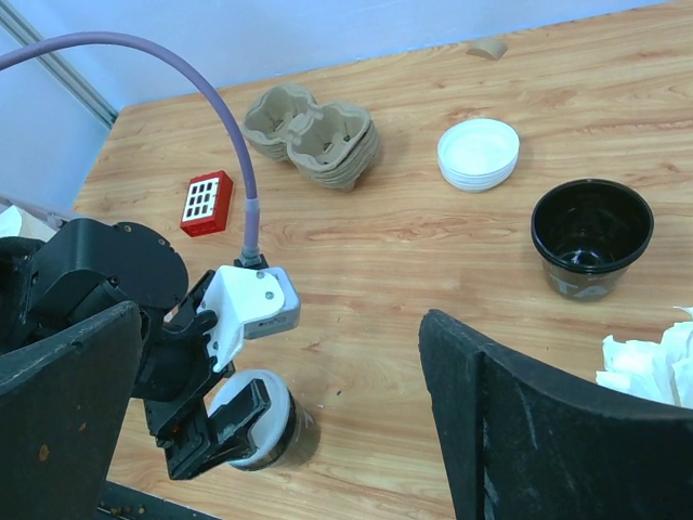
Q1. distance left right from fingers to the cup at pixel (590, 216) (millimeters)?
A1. Roughly 281 mm to the right for the cup at pixel (590, 216).

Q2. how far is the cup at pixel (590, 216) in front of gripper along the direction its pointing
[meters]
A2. About 0.227 m along the axis.

